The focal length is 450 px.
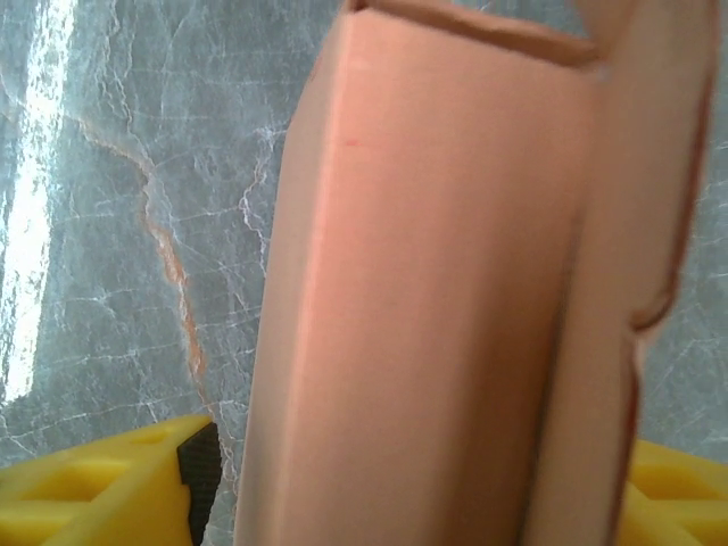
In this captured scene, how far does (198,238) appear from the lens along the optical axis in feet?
0.500

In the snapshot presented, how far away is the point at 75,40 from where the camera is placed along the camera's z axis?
13.8 centimetres

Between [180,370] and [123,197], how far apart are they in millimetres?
62

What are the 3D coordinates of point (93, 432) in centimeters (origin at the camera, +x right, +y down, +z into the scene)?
(-9.5, 5.6, 15.2)

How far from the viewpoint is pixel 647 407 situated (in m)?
0.199

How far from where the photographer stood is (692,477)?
0.218ft

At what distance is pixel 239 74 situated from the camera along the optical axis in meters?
0.149

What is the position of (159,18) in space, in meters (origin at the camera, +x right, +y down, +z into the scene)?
(-0.068, -0.081, 0.143)

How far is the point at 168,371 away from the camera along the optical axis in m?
0.155

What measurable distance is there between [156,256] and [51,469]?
0.092 metres

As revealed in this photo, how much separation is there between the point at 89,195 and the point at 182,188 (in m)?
0.029

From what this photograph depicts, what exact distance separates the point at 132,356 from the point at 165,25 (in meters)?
0.111

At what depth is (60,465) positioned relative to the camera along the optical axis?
6.9 cm

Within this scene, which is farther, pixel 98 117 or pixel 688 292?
pixel 688 292

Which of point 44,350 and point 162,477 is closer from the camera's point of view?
point 162,477

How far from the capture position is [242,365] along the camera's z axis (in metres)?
0.160

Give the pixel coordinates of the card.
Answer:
(432, 284)
